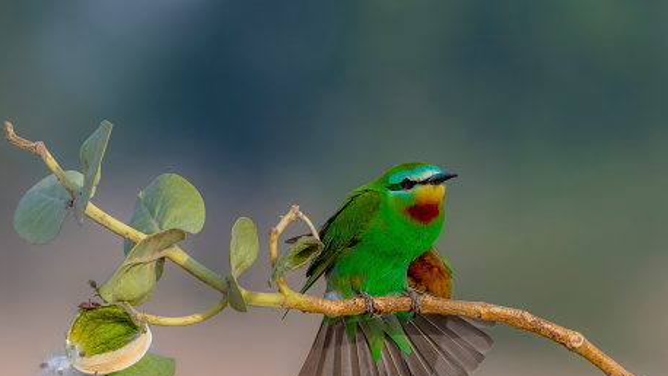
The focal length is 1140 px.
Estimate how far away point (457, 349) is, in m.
0.927
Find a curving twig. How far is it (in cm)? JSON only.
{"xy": [379, 303], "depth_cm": 79.8}
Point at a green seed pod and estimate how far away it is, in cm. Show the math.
Location: (107, 340)
Endpoints: (66, 347), (150, 333)
Apparent span = √((150 − 66)² + (347 − 333)²) = 85 px
Real span ≈ 5.1 cm
Distance from the camera = focal length × real span ÷ apparent span = 1140 × 5.1 ÷ 85 = 68.4 cm
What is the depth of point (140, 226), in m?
0.699
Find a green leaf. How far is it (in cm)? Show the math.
Location: (91, 166)
Endpoints: (78, 222), (102, 121)
Apparent span = √((102 − 78)² + (222 − 121)²) = 104 px
Real span ≈ 6.0 cm
Distance from the camera = focal length × real span ÷ apparent span = 1140 × 6.0 ÷ 104 = 65.8 cm
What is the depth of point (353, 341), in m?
0.995
